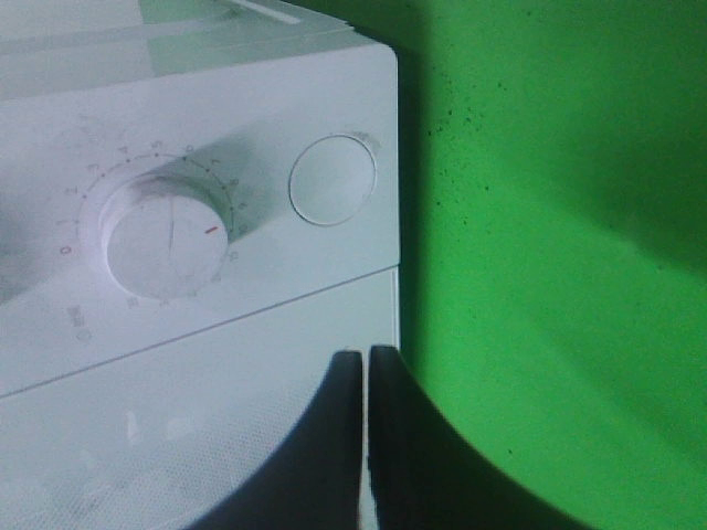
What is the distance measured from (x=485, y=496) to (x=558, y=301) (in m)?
0.115

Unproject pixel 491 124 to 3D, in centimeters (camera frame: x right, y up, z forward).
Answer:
(4.6, 4.0, 18.5)

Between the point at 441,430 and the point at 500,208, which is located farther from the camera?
the point at 500,208

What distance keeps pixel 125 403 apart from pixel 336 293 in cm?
9.1

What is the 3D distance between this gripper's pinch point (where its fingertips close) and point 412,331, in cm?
15.2

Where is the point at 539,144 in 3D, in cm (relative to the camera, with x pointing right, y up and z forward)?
(5.6, 3.0, 16.6)

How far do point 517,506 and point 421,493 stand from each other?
11 mm

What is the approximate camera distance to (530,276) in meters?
0.181

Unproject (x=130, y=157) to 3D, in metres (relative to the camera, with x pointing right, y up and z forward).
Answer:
(-0.068, 0.027, 0.171)

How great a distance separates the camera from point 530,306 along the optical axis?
0.605 ft

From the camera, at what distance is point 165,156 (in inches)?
6.88

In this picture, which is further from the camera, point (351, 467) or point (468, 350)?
point (468, 350)

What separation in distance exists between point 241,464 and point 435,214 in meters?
0.145

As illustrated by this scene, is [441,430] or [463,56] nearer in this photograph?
[441,430]

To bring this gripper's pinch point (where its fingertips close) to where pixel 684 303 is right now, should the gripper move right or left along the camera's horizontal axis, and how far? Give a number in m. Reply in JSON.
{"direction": "right", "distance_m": 0.079}

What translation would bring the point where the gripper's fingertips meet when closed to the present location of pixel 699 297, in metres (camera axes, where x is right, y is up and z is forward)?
(0.080, 0.019, 0.009)

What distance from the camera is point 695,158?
0.406 ft

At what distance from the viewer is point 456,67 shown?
7.70 inches

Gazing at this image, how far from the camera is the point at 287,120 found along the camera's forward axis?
18.7 centimetres

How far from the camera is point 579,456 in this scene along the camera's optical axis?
0.179 meters

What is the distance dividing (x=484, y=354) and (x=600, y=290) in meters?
0.069

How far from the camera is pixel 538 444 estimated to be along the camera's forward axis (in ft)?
0.646

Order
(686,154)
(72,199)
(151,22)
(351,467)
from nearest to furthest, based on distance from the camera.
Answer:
(351,467)
(686,154)
(72,199)
(151,22)

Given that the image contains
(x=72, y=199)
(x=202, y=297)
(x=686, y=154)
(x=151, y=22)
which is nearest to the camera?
(x=686, y=154)

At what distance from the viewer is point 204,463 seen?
0.246m

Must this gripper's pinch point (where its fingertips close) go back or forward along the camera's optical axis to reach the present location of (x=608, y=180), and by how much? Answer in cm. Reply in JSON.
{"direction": "forward", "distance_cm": 2.6}

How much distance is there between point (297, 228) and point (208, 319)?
0.049 meters
